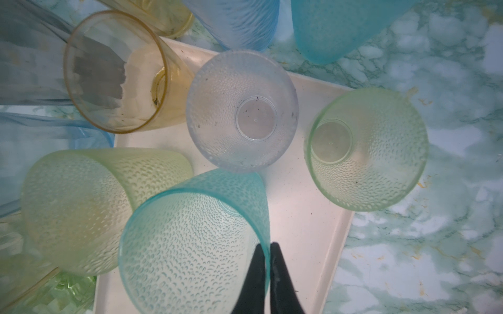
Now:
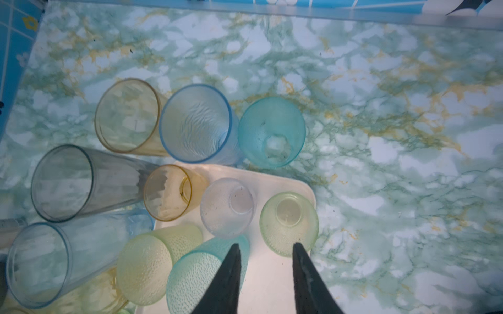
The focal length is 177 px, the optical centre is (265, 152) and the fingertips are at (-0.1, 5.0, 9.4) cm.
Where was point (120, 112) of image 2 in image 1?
out of view
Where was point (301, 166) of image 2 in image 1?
[361, 69]
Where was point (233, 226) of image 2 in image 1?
[246, 156]
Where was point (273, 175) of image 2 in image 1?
[311, 78]
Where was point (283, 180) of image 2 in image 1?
[328, 91]
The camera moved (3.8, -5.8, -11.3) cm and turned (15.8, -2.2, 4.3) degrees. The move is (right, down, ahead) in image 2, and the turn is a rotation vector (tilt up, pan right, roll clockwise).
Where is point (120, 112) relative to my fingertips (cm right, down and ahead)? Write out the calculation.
Same point in image 1: out of view, so can't triangulate
Depth by eye ≈ 22.0 cm
Right of the camera ≈ -18.1 cm
Down from the camera ≈ -4.7 cm
Offset = (right, down, depth) - fingertips = (-18.1, -4.7, 22.0) - (-0.1, 5.0, 9.4) = (-18.0, -9.7, 12.6) cm
Would the fingertips close on that exact spot? no
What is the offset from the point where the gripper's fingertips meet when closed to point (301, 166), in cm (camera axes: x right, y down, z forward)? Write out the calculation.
Same point in image 1: (361, 69)
Lens distortion: small
With the camera's turn undone = (361, 69) rotated by (-15.8, 2.2, -4.3) degrees = (357, 115)
Disparity in x = 357 - 301 = 56 px
Pixels from centre = 357 - 265 = 92 px
Depth = (focal length × move right - pixels from centre × move ahead) / disparity = (177 × 3.8 - 92 × (-11.3)) / 56 = (672.6 - (-1039.6)) / 56 = 1712.2 / 56 = 30.6 cm
Right of the camera = (x - centre x) × depth / focal length = (301 - 265) × 30.6 / 177 = 6.2 cm
Down from the camera = (y - centre y) × depth / focal length = (166 - 152) × 30.6 / 177 = 2.4 cm
Offset = (right, down, depth) - fingertips = (6.2, 2.4, 30.6) - (-0.1, 5.0, 9.4) = (6.3, -2.6, 21.2) cm
Would the fingertips close on that exact spot? no
